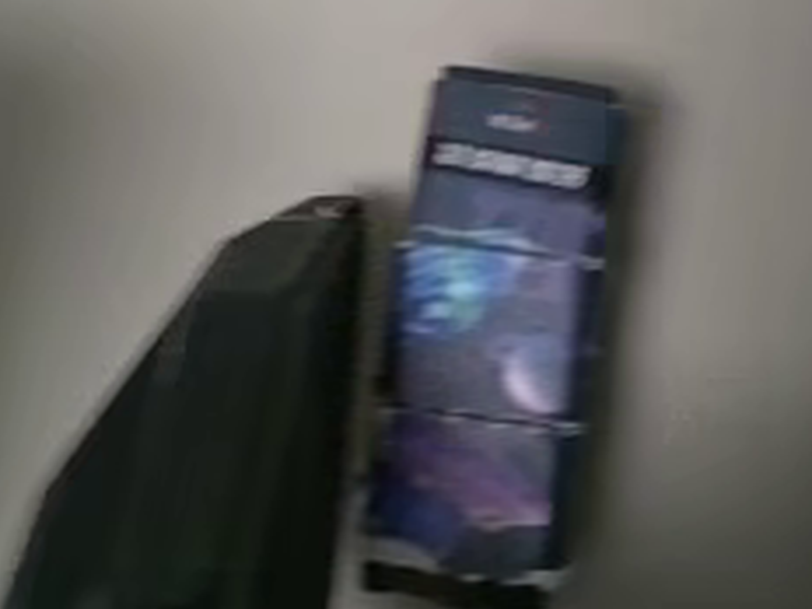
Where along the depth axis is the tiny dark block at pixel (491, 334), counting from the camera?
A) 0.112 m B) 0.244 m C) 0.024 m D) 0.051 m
A) 0.112 m
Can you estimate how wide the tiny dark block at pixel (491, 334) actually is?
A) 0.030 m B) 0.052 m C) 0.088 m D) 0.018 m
D) 0.018 m
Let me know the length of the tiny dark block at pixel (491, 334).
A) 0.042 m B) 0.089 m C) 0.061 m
A) 0.042 m
